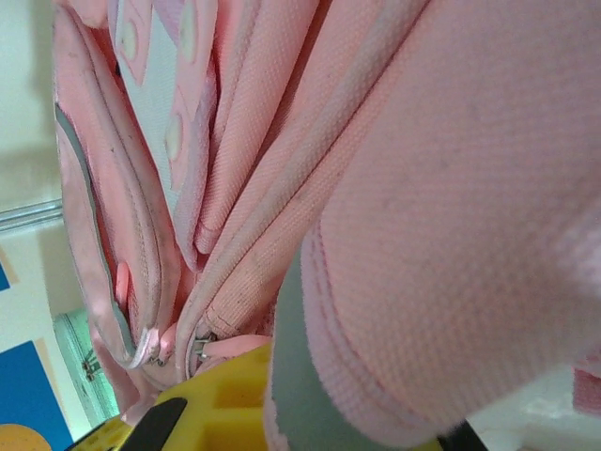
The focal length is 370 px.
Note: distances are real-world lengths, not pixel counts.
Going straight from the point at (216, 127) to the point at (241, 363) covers 8.4 centimetres.
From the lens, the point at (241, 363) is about 7.7 centimetres away.
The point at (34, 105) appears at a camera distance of 50.7 centimetres.
